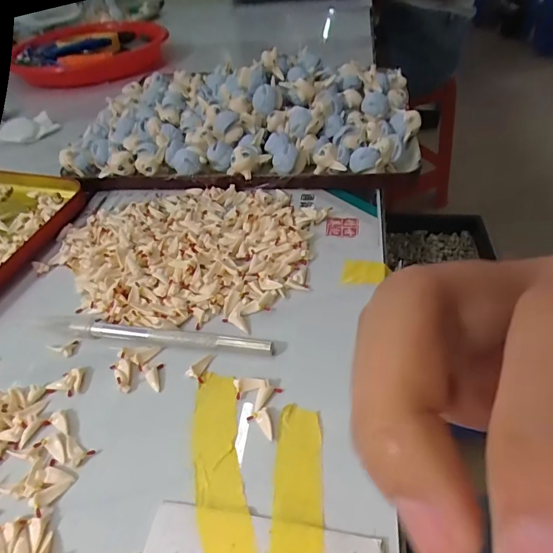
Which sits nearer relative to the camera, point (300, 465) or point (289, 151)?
point (300, 465)

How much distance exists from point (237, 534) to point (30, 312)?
0.608ft

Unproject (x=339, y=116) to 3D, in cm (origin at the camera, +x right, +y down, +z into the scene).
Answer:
(5.4, -13.7, 37.3)

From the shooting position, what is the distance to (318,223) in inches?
12.25

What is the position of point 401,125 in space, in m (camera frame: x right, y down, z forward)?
(0.103, -0.125, 0.360)

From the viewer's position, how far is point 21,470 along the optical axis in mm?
195

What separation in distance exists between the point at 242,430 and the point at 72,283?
0.502 ft

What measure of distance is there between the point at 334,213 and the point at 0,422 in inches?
9.32

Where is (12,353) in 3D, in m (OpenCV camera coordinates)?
(-0.149, 0.043, 0.246)

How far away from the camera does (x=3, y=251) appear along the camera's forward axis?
0.295 meters

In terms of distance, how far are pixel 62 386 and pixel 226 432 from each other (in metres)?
0.091

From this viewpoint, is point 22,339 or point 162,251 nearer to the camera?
point 22,339

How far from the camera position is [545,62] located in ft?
6.777

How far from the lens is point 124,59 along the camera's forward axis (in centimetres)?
62.0

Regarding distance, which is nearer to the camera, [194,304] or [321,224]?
[194,304]

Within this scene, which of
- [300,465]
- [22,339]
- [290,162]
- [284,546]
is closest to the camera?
[284,546]

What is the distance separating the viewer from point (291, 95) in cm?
38.4

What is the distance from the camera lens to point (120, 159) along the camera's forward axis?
0.347 meters

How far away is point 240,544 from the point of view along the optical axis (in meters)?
0.166

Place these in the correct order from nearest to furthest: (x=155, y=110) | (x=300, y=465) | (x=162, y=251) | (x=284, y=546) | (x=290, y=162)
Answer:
(x=284, y=546)
(x=300, y=465)
(x=162, y=251)
(x=290, y=162)
(x=155, y=110)

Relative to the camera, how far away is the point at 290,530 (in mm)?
168

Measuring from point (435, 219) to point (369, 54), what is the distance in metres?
0.715

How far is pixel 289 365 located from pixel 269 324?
0.030 m
